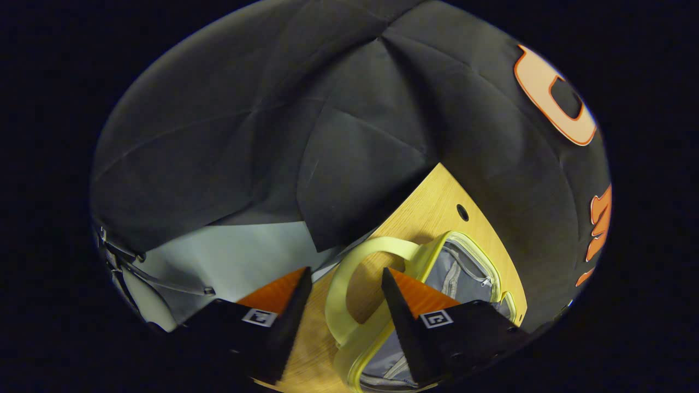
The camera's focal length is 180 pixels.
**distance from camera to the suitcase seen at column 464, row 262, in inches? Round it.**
10 inches.

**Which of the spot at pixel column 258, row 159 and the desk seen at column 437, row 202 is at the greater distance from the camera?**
The spot at pixel column 258, row 159.

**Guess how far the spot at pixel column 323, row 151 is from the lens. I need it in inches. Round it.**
19 inches.

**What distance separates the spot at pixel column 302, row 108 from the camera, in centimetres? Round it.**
38 centimetres.

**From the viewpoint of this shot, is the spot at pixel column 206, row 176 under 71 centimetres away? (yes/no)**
Yes.

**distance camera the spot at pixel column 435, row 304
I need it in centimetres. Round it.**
8 centimetres.

